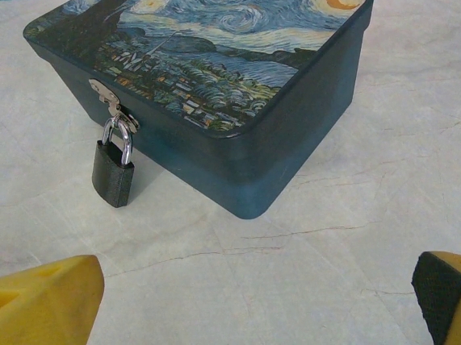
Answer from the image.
Query: If the padlock were pushed sideways toward the image's nearest edge, would it go left or right?
Result: left
Query: If the wrist camera were rolled a full turn about its viewing axis before the shot, which side of the painted lid would the padlock appear on, right or left?
Result: left
